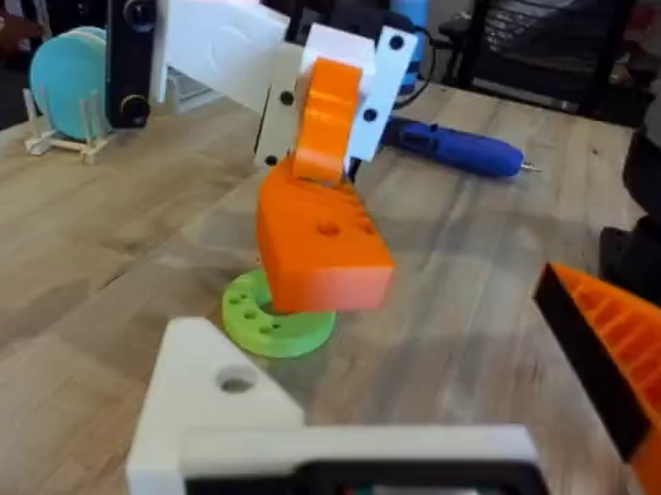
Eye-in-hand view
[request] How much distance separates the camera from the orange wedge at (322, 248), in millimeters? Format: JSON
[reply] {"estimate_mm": 158}
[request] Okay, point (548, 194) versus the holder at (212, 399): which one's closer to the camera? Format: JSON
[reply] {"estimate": "holder at (212, 399)"}
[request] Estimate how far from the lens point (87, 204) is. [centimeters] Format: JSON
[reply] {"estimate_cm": 50}
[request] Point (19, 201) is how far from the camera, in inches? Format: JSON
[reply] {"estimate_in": 19}
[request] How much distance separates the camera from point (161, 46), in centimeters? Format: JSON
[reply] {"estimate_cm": 32}
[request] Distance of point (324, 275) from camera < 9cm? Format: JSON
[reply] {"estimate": false}
